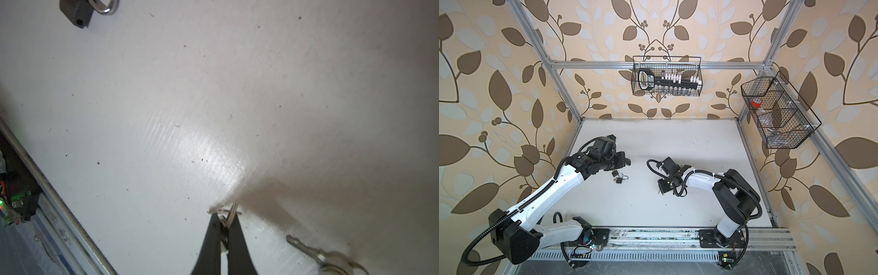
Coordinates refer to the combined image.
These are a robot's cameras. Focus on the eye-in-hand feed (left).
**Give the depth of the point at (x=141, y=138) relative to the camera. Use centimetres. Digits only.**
14.9

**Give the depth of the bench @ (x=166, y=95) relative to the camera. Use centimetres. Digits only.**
13.3

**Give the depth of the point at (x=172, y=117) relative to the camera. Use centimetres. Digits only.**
13.3

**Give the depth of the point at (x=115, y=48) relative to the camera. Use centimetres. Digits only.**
15.0

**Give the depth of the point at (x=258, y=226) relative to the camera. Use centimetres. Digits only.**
11.5

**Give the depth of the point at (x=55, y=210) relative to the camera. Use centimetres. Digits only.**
21.7

